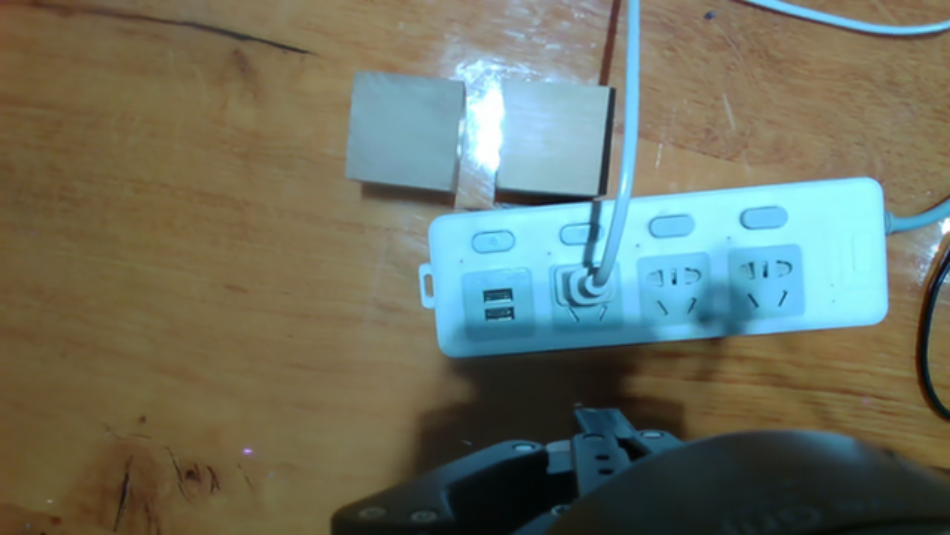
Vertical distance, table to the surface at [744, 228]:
3.4 cm
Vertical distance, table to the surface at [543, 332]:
3.1 cm
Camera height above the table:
34.9 cm
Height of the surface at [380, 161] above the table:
5.3 cm
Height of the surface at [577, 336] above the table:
3.1 cm
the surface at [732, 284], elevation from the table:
3.4 cm
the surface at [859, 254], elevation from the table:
3.3 cm
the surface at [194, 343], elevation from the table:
0.0 cm
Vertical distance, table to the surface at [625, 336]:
3.1 cm
